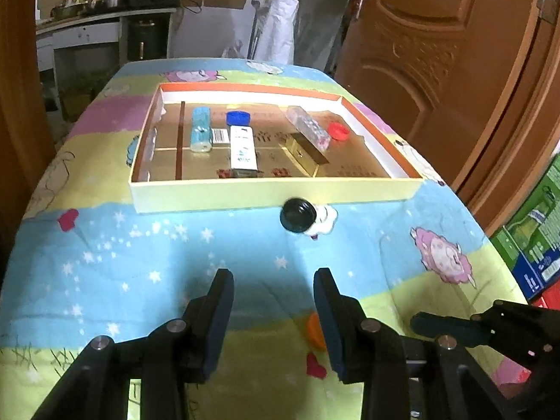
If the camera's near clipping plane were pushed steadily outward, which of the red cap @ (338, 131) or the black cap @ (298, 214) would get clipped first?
The black cap.

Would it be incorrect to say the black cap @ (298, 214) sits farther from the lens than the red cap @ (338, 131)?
Yes.

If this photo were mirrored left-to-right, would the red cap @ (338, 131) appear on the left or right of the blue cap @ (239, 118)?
Left.

